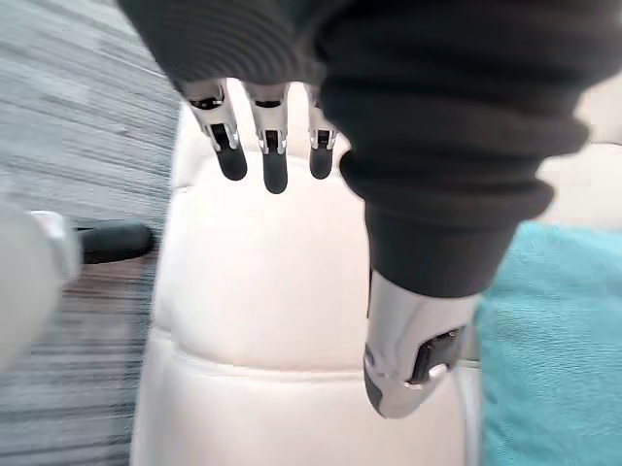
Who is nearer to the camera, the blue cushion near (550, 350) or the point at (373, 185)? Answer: The point at (373, 185).
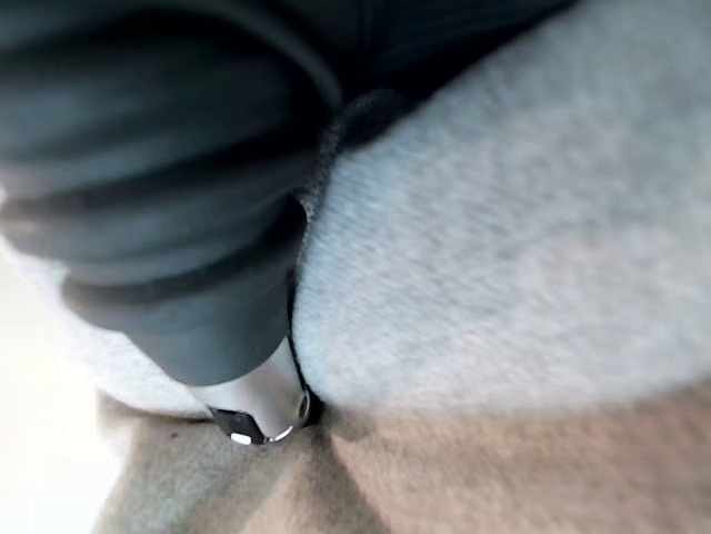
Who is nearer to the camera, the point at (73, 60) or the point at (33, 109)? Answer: The point at (73, 60).
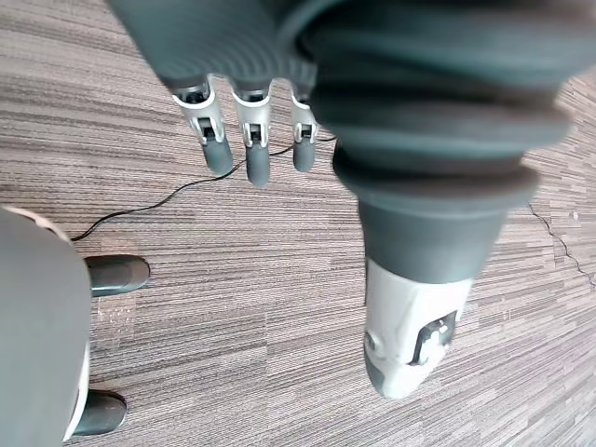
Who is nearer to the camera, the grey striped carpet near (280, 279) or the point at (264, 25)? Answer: The point at (264, 25).
